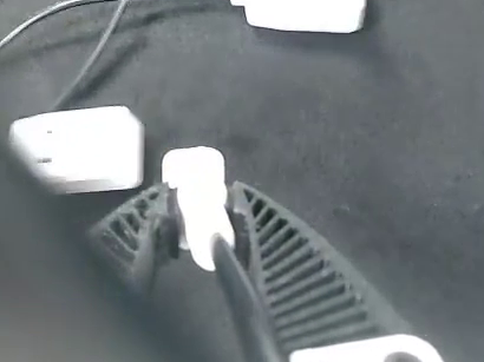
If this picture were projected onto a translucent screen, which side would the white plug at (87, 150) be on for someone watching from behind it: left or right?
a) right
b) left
a) right
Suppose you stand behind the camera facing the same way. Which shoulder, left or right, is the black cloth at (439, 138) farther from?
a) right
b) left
b) left
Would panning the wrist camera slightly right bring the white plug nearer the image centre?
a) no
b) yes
a) no
